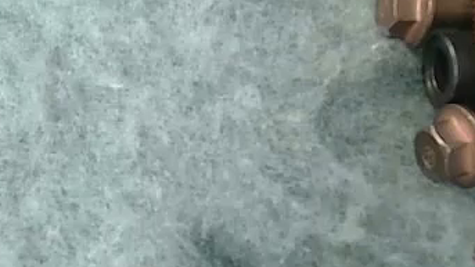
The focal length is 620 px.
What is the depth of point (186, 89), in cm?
14.7
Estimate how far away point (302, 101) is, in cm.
14.5
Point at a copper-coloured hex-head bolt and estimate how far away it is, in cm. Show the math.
Position in the image: (452, 150)
Edge pixels: (452, 105), (452, 183)
Apparent size = 183 - 105 = 78 px
True size ≈ 1.6 cm
Depth = focal length × true size / apparent size = 620 × 1.6 / 78 = 12.7 cm
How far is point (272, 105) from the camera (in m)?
0.14
